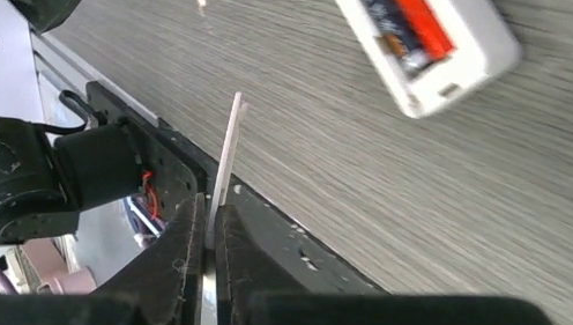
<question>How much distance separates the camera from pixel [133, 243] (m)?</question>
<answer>0.495</answer>
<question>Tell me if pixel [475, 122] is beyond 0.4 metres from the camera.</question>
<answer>no</answer>
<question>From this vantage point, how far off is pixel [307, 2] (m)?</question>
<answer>0.224</answer>
